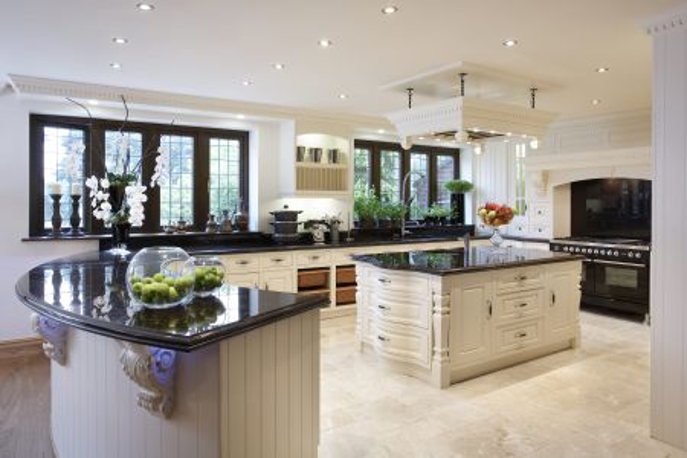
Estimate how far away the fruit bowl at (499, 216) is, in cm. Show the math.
Opposite edges: (477, 213), (516, 213)
Physical size ≈ 38.2 cm
Size in pixels = 516 − 477 = 39 px
Focal length ≈ 490 px
Depth = focal length × physical size / size in pixels = 490 × 38.2 / 39 = 479.9 cm
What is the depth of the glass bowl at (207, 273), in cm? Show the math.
Opposite edges: (208, 256), (208, 295)
Physical size ≈ 17.6 cm
Size in pixels = 295 − 256 = 39 px
Depth = focal length × physical size / size in pixels = 490 × 17.6 / 39 = 221.1 cm
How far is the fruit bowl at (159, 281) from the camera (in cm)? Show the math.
Opposite edges: (125, 277), (194, 277)
Physical size ≈ 28.4 cm
Size in pixels = 194 − 125 = 69 px
Depth = focal length × physical size / size in pixels = 490 × 28.4 / 69 = 201.7 cm
